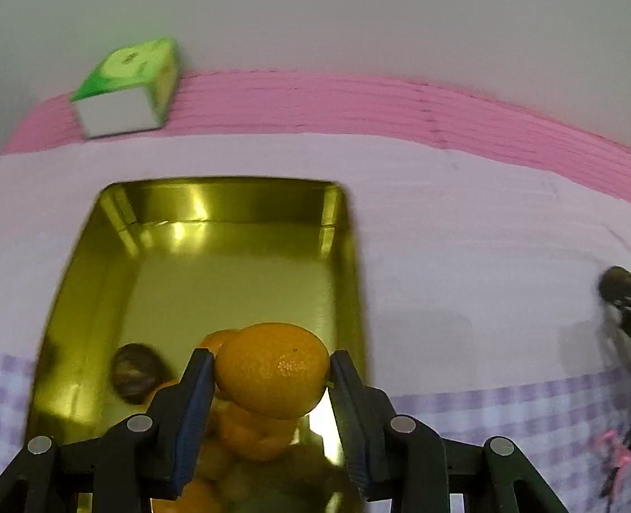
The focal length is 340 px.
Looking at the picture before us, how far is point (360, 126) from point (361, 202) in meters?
0.11

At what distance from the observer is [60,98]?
0.37m

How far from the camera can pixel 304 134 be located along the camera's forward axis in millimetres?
328

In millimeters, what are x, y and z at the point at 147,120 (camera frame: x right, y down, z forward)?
(-173, -146, 311)

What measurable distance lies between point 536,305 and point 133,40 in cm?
53.5

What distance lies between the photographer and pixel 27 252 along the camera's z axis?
0.727 feet

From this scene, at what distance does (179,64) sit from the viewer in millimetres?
379

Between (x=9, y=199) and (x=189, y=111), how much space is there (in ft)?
0.75

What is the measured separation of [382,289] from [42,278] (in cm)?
26.6

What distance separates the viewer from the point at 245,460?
6.15 inches

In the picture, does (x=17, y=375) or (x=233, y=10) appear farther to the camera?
(x=233, y=10)

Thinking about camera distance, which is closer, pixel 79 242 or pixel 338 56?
pixel 79 242

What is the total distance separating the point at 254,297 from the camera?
0.734 ft

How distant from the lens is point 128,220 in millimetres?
238

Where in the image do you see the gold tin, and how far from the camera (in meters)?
[76, 293], 0.176 meters

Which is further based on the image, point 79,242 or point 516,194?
point 516,194

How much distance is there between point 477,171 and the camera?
1.067 feet

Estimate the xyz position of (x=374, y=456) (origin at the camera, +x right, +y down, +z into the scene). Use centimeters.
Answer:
(1.5, 4.5, 6.8)
